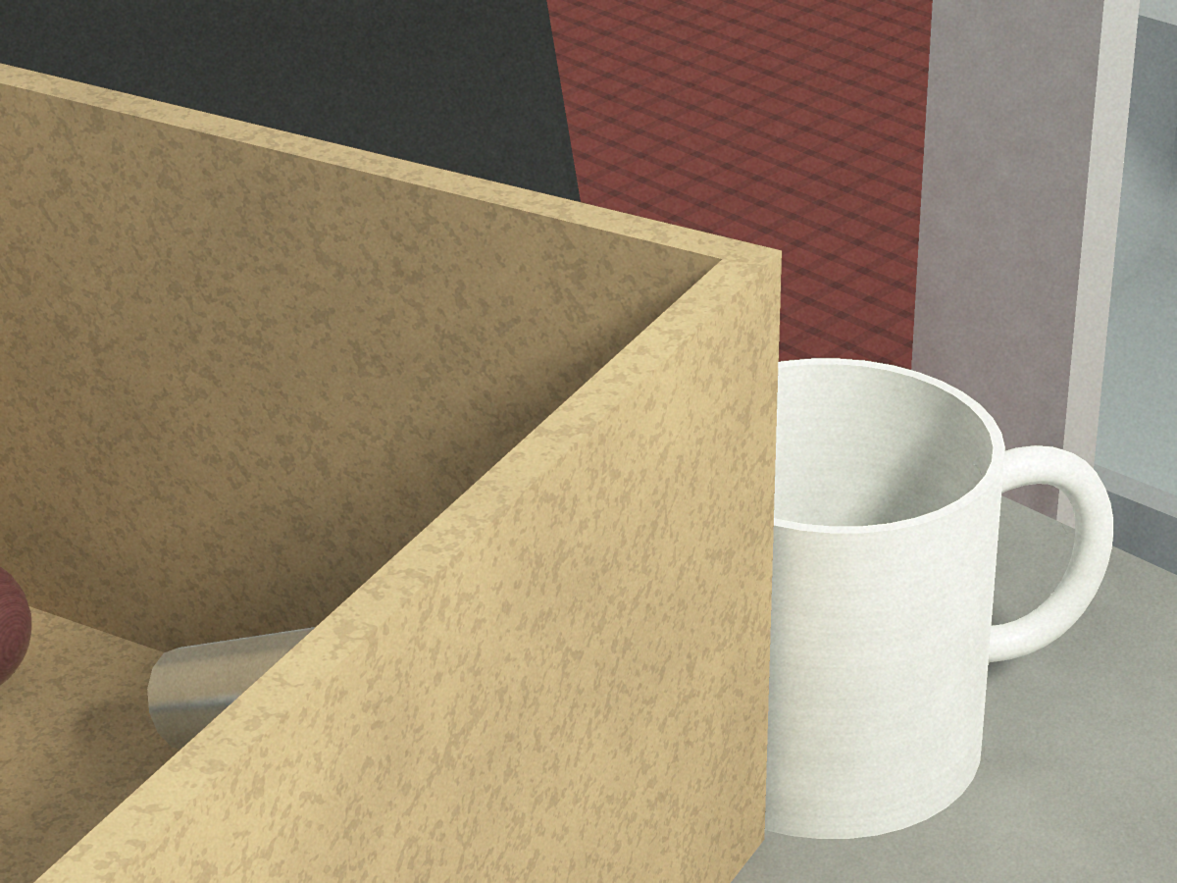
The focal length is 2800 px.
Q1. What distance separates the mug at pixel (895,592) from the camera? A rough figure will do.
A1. 68 centimeters

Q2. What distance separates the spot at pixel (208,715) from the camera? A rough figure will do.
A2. 71 centimeters

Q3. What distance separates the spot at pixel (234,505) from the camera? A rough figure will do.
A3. 75 centimeters

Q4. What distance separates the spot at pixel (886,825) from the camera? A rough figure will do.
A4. 72 centimeters

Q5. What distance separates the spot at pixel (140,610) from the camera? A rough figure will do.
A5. 78 centimeters

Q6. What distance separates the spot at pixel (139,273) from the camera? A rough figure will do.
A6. 72 centimeters

